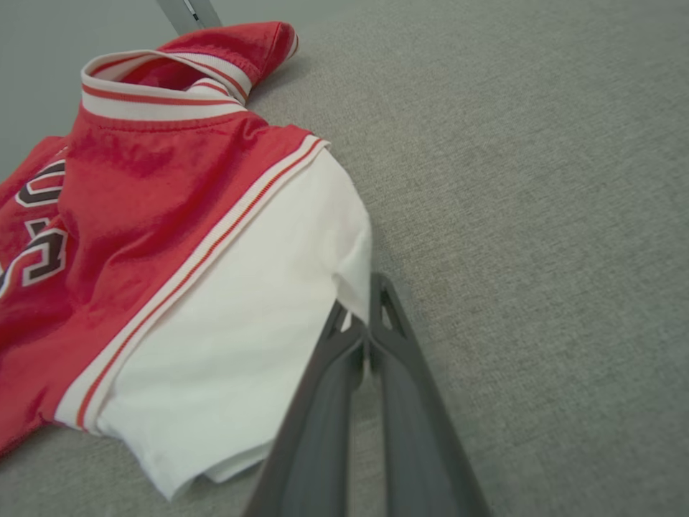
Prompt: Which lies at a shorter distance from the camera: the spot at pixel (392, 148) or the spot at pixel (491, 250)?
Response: It looks like the spot at pixel (491, 250) is nearer.

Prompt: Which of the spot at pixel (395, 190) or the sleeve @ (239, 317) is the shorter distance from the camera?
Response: Closer: the sleeve @ (239, 317)

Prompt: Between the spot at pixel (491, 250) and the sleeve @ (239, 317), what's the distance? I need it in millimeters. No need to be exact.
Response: It's about 98 millimeters.

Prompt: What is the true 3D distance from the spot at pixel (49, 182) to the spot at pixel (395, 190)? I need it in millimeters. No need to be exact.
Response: I get 199 millimeters.

